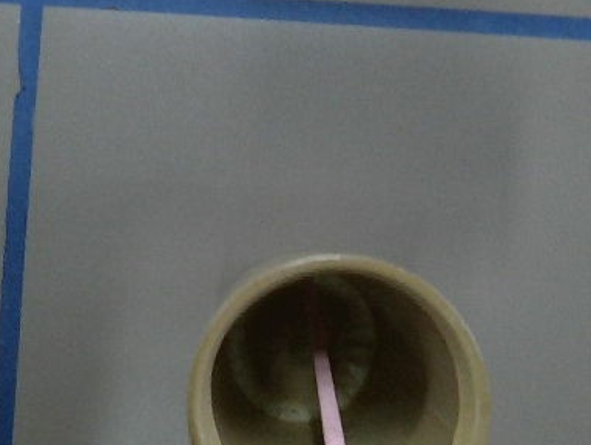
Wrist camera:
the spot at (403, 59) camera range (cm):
33.1
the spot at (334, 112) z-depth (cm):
32.8
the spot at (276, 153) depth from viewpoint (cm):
32.5
